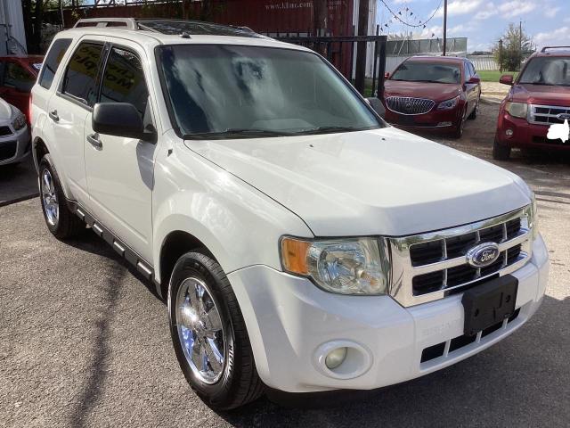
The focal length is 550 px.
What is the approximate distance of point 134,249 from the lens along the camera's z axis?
3.39 metres

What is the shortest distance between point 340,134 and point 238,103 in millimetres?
642

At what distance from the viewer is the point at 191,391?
2.83 m

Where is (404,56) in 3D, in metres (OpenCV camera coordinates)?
(7.26, -9.53, 33.22)

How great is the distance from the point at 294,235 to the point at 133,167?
145cm

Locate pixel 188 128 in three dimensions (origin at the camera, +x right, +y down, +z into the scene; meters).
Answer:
(-0.52, -0.46, 2.97)

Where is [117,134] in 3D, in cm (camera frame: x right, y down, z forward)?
(-90, -43, 294)

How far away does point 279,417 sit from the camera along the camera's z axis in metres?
2.63

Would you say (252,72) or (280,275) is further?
(252,72)

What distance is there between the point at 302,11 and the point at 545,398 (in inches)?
784

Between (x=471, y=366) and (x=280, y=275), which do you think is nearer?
(x=280, y=275)

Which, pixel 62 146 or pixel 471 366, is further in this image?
pixel 62 146

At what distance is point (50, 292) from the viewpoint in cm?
396

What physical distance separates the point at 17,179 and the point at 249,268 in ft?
21.0

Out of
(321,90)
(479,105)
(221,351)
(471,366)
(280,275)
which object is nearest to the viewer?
(280,275)

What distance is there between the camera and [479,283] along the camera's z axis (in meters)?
2.42

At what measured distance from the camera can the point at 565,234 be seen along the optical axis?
5.49 m

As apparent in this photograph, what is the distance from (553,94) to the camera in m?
8.49

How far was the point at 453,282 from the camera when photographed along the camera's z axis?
2.32 meters

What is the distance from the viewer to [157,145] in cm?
296

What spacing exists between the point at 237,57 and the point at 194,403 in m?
2.09

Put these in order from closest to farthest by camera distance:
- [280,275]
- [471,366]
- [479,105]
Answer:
[280,275] < [471,366] < [479,105]

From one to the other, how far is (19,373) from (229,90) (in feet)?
6.41
